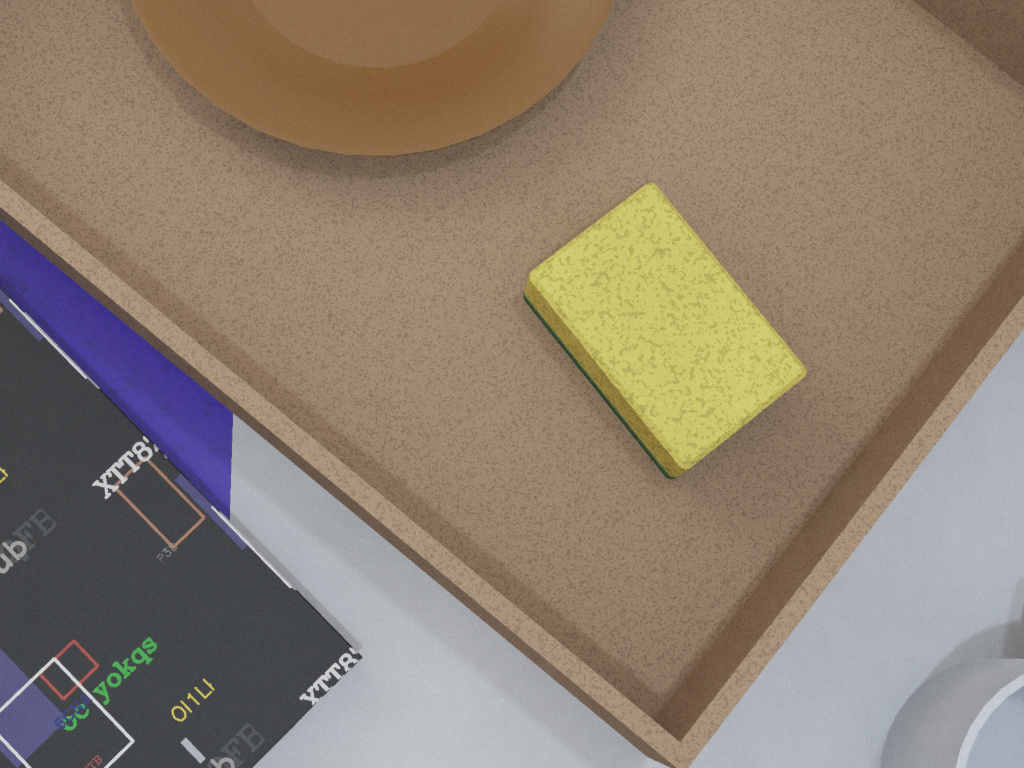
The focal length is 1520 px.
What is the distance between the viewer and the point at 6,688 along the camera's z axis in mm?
514

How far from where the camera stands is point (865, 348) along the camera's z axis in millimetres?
573

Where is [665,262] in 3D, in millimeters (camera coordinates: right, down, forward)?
(54, -43, 539)

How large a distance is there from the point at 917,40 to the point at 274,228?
26.0 centimetres

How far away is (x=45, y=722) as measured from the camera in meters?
0.513

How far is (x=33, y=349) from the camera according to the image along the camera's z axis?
0.534 metres

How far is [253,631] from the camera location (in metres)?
0.522

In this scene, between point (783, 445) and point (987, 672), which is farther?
point (783, 445)

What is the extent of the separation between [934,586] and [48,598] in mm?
317

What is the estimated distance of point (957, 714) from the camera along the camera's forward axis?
496 millimetres

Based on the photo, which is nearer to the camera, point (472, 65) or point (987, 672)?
point (987, 672)

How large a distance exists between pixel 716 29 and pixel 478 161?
108mm

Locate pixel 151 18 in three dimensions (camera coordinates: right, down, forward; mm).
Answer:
(-131, -133, 554)

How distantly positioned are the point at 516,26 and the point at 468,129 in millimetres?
52

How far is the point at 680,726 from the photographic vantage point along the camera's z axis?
0.491 m

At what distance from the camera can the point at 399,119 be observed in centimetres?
56.0

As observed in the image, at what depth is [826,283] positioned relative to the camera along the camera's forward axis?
1.891 ft

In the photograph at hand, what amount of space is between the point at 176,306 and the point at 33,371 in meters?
0.057

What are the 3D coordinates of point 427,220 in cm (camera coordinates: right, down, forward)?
(-3.2, -6.1, 57.1)

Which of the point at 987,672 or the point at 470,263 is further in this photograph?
the point at 470,263

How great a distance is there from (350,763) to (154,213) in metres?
0.213
